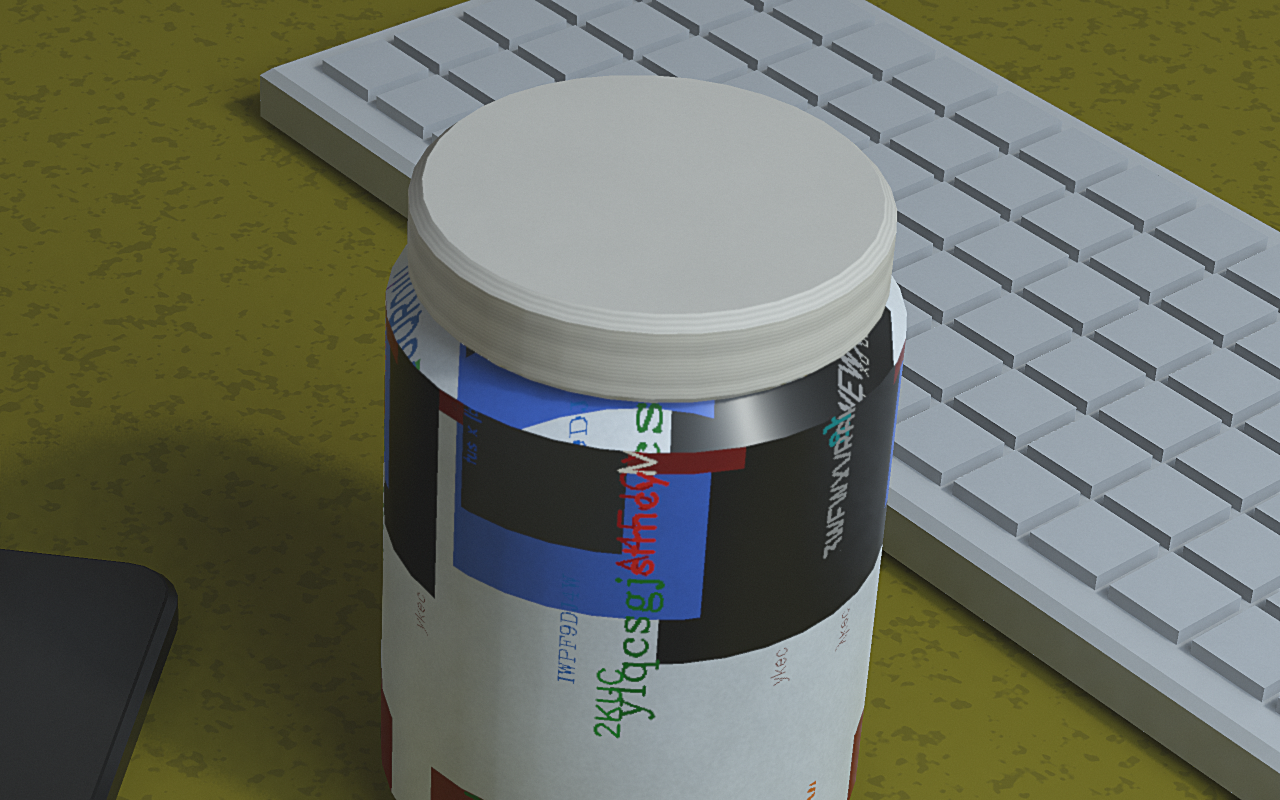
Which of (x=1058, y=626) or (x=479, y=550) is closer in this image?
(x=479, y=550)

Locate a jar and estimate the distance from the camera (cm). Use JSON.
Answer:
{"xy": [636, 449], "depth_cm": 48.5}

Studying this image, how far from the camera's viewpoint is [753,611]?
50.6cm

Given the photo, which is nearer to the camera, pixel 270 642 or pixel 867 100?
pixel 270 642

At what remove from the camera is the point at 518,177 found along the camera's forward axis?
507mm

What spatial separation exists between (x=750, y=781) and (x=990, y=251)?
184mm

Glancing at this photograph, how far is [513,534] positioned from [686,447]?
31 mm

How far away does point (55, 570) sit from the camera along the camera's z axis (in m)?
0.593

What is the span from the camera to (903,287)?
667 mm

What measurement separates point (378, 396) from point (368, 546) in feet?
0.157

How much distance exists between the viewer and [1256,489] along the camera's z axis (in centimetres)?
61.7

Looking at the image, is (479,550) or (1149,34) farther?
(1149,34)

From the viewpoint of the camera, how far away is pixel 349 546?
617 millimetres

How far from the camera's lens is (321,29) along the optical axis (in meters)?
0.776

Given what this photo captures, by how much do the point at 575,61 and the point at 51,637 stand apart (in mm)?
211

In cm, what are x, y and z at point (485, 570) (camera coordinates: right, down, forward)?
(-2.3, 2.5, 50.6)

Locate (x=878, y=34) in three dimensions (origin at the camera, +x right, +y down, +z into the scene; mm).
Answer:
(52, -80, 752)

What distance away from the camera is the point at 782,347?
1.590 feet
